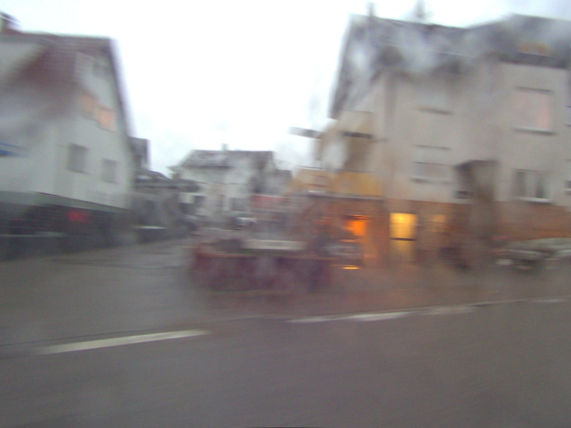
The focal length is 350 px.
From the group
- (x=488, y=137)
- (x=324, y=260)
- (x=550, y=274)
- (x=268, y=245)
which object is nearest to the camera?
(x=268, y=245)

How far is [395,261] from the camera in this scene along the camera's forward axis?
13.9 m

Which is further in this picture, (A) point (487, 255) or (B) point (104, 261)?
(A) point (487, 255)

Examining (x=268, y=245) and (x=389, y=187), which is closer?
(x=268, y=245)

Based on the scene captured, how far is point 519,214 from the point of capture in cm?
1323

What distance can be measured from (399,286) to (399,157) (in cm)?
743

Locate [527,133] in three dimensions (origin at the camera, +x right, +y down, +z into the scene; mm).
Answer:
(9335, -2960, 13481)

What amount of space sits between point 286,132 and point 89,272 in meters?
5.39

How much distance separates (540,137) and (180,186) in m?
17.1

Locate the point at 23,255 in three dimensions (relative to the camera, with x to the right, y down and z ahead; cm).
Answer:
(-710, 108, 954)

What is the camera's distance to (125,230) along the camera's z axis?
46.2 feet

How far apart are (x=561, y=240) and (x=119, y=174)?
2005 centimetres

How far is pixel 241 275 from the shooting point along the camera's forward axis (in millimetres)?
6815

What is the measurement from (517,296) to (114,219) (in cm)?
1297

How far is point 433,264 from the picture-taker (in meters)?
12.8

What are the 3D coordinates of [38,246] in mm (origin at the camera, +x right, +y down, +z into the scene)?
(-7064, 909, 10077)

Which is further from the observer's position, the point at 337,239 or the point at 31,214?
the point at 337,239

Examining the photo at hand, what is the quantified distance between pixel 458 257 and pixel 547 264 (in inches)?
113

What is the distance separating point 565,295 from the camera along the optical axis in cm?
760

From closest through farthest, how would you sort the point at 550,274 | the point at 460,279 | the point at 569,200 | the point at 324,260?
the point at 324,260 < the point at 460,279 < the point at 550,274 < the point at 569,200

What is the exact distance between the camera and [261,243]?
673 cm

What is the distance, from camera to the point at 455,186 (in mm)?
14588

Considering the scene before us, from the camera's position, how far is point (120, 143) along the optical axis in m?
18.4
